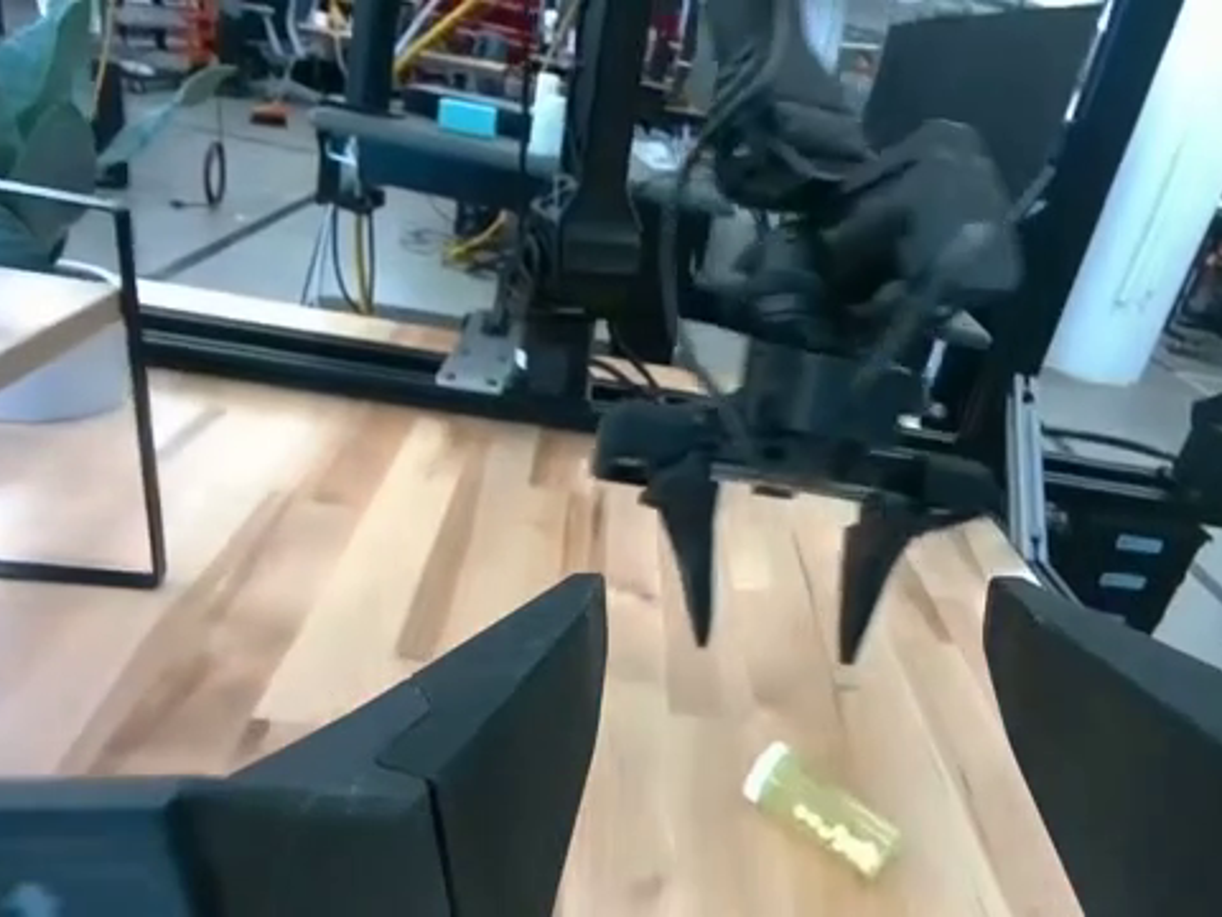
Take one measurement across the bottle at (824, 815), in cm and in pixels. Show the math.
Actual size ≈ 6.8 cm
Edges: (754, 763), (886, 861)
Size in pixels = sqrt((886 - 754)^2 + (861 - 763)^2) = 164 px
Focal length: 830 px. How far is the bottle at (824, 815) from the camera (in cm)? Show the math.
Depth = focal length * actual size / size in pixels = 830 * 6.8 / 164 = 34.4 cm
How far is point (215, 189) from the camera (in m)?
3.847
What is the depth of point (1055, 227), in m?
0.606
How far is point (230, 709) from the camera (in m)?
0.332
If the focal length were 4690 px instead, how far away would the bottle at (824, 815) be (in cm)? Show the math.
Depth = focal length * actual size / size in pixels = 4690 * 6.8 / 164 = 194.5 cm
